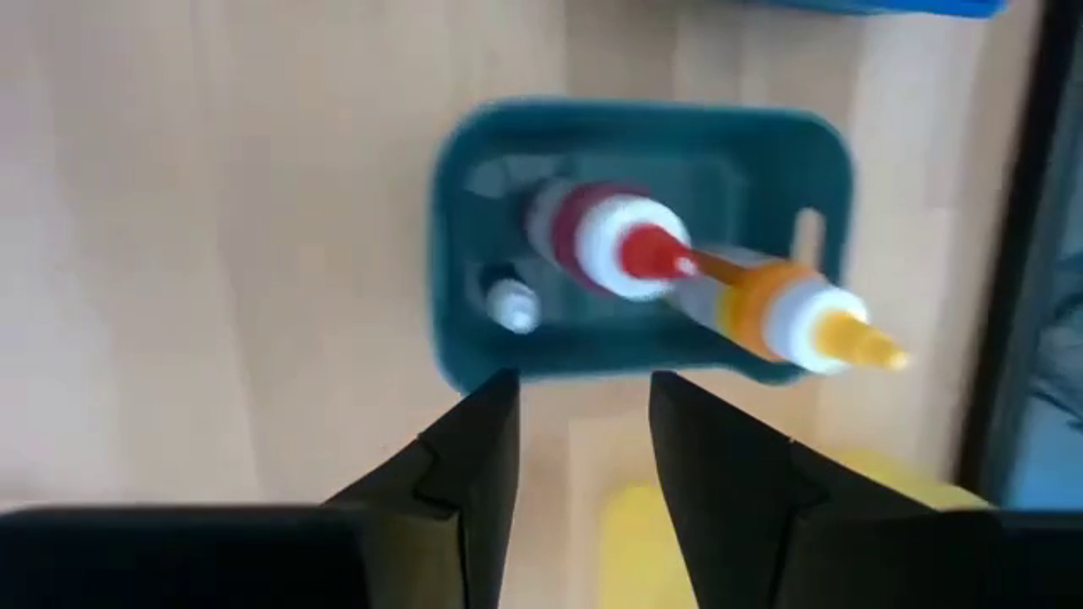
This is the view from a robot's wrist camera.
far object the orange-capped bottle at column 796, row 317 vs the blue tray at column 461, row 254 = the blue tray
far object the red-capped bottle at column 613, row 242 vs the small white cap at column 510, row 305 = the small white cap
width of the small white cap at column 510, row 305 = 23 mm
